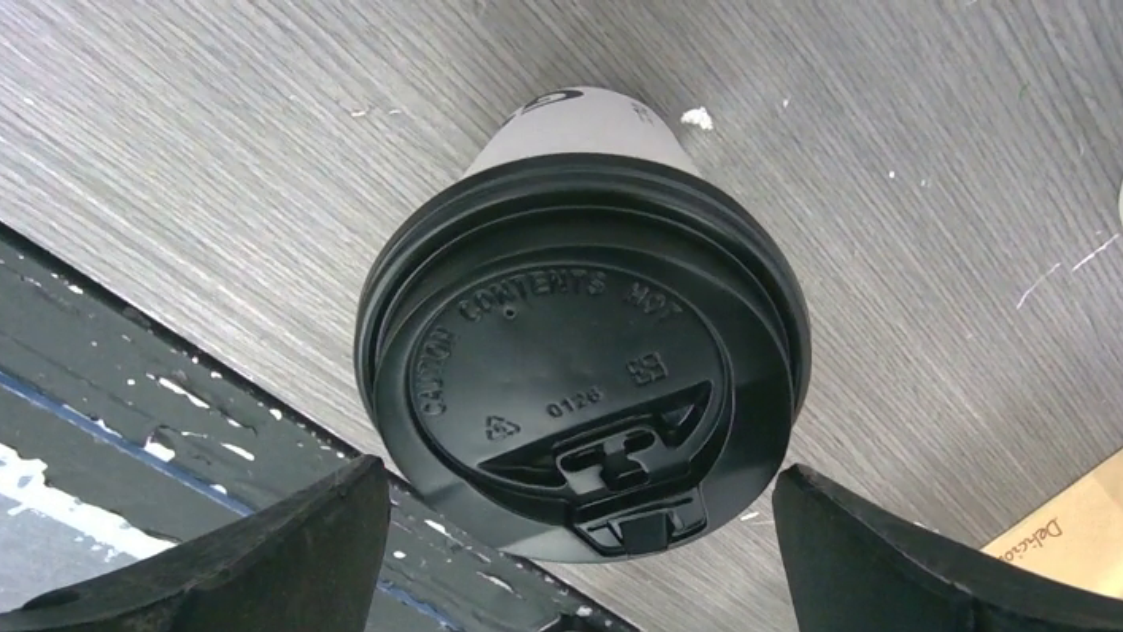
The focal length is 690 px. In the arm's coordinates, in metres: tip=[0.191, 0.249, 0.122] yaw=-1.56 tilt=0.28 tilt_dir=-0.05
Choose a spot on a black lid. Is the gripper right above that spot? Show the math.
Black lid: at (580, 342)
Spot straight below the gripper: (579, 473)
Error right in the image ≈ 0.000 m
Error up in the image ≈ 0.039 m
Image right, in the arm's axes = (cos(yaw), sin(yaw)) = (cos(-1.56), sin(-1.56)) = (0.011, -1.000)
Image up, in the arm's axes = (-sin(yaw), cos(yaw)) = (1.000, 0.011)
Move = error right × image right + error up × image up = 0.000 × (0.011, -1.000) + 0.039 × (1.000, 0.011) = (0.039, 0.000) m
Goal = tip + move = (0.191, 0.249) + (0.039, 0.000) = (0.230, 0.249) m
Distance to move = √(0.039² + 0.000²) = 0.039 m
Lined up (within 0.02 m)? 0.039 ≥ 0.02, so no
